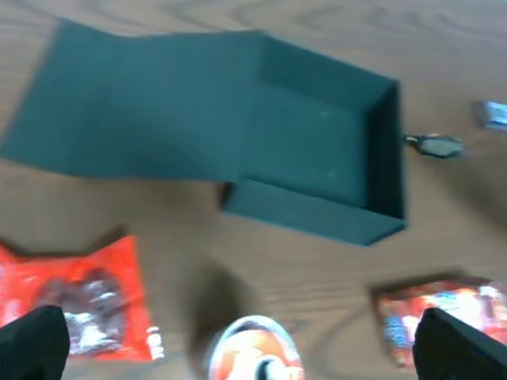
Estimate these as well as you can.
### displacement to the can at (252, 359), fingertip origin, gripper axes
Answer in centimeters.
Right by 1.1 centimeters / down by 17.0 centimeters / forward by 13.3 centimeters

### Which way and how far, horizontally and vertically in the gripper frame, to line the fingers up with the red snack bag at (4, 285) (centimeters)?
Left by 19.0 centimeters / down by 13.0 centimeters

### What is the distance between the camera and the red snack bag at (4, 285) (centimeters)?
About 30.6 centimeters

